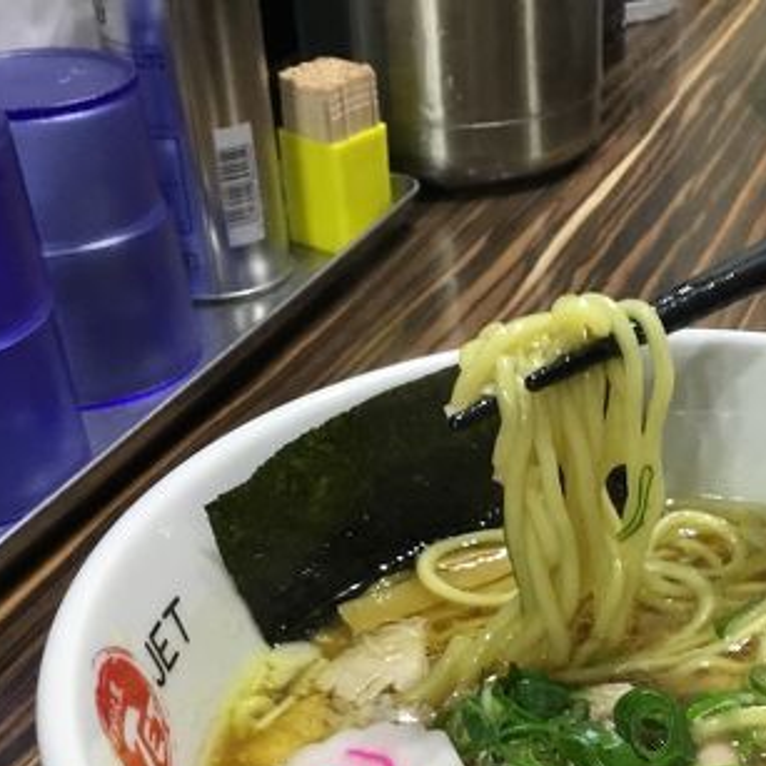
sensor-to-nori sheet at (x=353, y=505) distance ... 481 mm
